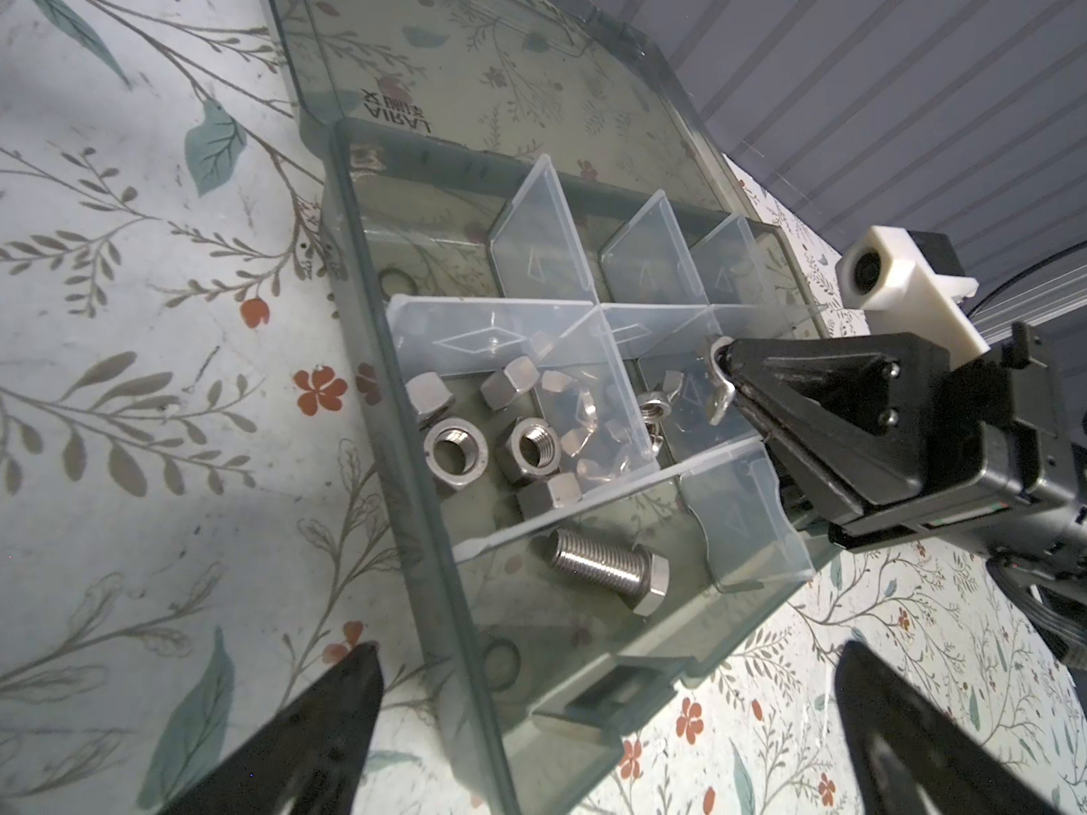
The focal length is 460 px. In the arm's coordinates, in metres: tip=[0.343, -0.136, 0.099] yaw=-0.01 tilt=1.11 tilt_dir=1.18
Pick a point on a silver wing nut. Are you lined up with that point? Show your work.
Silver wing nut: at (721, 404)
Going straight down, the gripper lands at: (458, 672)
Offset right in the image ≈ 0.068 m
Offset up in the image ≈ 0.088 m
Image right, in the arm's axes = (cos(yaw), sin(yaw)) = (cos(-0.01), sin(-0.01)) = (1.000, -0.010)
Image up, in the arm's axes = (-sin(yaw), cos(yaw)) = (0.010, 1.000)
Move = offset right × image right + offset up × image up = 0.068 × (1.000, -0.010) + 0.088 × (0.010, 1.000) = (0.069, 0.087) m
New position = tip + move = (0.343, -0.136) + (0.069, 0.087) = (0.412, -0.049) m
Distance to move = √(0.069² + 0.087²) = 0.111 m
Lined up (within 0.02 m)? 0.111 ≥ 0.02, so no
